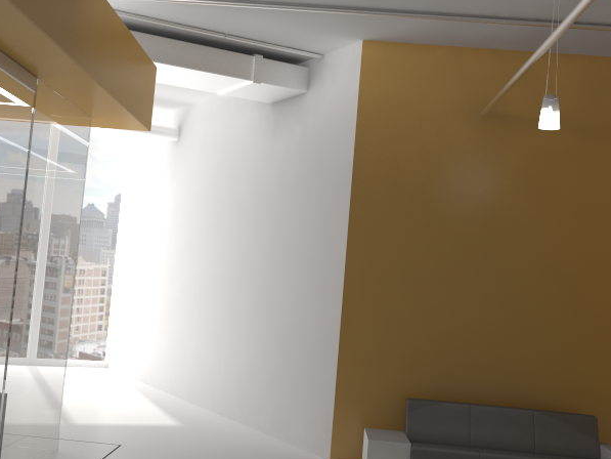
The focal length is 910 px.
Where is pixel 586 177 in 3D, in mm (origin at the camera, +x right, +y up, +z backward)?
(2967, 548, -9714)

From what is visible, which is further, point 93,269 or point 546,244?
point 93,269

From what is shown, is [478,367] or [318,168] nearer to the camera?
[478,367]

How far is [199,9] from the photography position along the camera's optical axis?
30.1ft

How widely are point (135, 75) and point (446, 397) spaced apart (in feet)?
15.0

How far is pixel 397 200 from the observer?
973 cm

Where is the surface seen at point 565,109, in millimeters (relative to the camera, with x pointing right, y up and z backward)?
(2762, 1282, -9763)

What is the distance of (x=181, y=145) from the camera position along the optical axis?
568 inches

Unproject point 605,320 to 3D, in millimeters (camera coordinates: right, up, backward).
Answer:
(3115, -940, -9612)

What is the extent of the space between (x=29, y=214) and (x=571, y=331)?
5646 mm

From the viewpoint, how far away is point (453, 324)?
31.6 ft

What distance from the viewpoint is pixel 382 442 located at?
28.1 ft

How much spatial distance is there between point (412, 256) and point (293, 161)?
7.02 feet

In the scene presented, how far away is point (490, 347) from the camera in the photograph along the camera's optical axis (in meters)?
9.61

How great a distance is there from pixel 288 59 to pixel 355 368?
12.6ft

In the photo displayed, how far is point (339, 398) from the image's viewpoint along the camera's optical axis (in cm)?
961

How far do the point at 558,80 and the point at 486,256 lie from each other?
6.68 ft

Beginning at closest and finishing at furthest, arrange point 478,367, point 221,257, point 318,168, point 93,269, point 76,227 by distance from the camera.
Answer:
point 76,227 → point 478,367 → point 318,168 → point 221,257 → point 93,269

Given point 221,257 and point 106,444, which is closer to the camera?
point 106,444

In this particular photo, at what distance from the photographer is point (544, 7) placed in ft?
27.4

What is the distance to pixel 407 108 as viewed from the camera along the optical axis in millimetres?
9798

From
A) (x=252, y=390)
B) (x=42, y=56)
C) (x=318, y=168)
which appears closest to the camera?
(x=42, y=56)

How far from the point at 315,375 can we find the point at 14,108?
4671 mm
